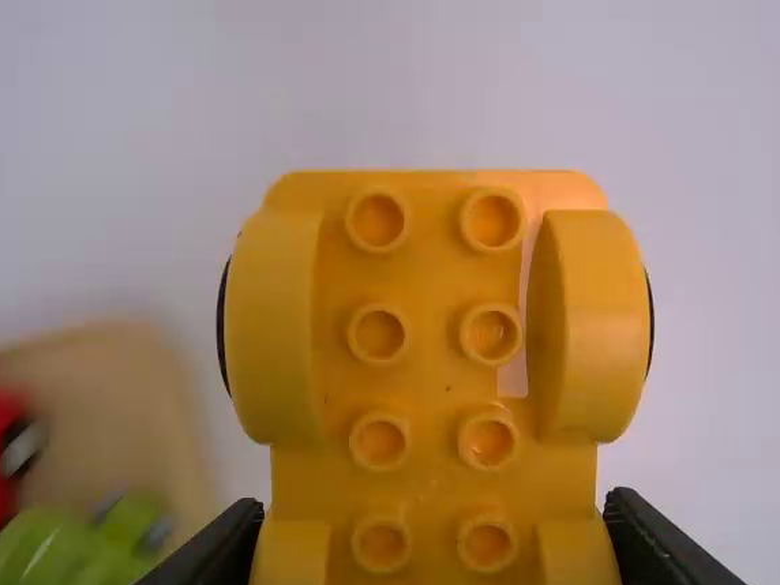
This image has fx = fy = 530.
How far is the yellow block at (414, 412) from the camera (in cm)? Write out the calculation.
Actual size ≈ 5.3 cm
Opposite edges: (237, 412), (634, 412)
Size in the image = 634 − 237 = 397 px
Depth = focal length × actual size / size in the image = 530 × 5.3 / 397 = 7.1 cm
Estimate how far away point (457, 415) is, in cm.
7.6
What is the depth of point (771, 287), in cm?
27.7
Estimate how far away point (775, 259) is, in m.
0.278
